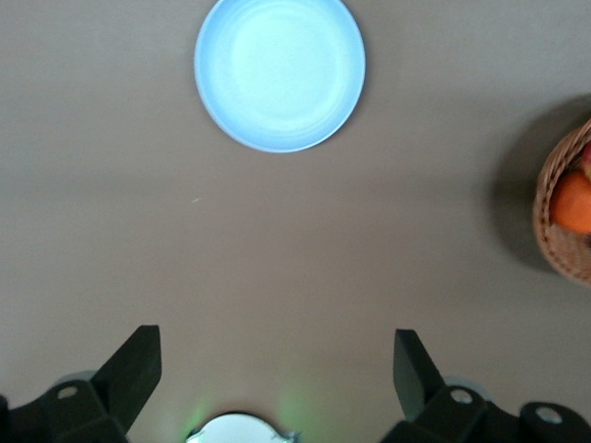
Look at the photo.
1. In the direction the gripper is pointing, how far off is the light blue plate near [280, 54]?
32.9 cm.
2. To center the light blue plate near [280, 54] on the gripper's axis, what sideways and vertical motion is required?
1.7 cm left and 21.0 cm up.
